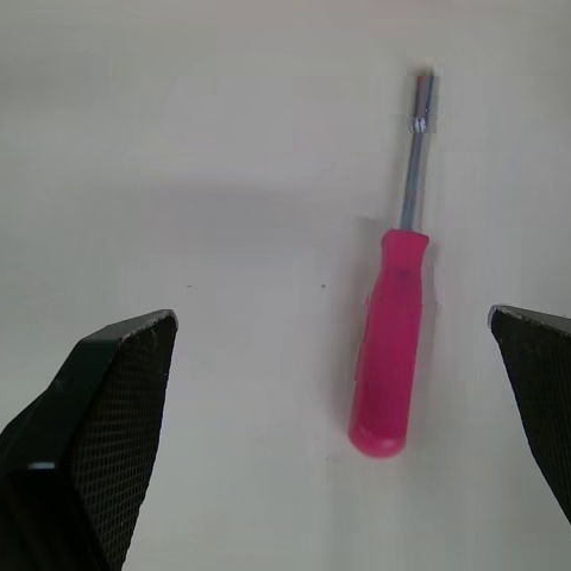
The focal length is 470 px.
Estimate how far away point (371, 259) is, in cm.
19.9
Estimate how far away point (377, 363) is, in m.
0.171
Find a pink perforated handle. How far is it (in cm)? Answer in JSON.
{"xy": [391, 332], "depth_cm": 17.4}
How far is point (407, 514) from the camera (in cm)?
16.5
